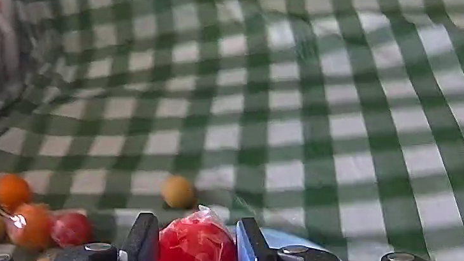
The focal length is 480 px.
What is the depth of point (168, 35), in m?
0.631
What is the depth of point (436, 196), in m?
0.333
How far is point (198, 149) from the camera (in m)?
0.456
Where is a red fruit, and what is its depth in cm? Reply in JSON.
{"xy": [73, 229], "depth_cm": 35.9}
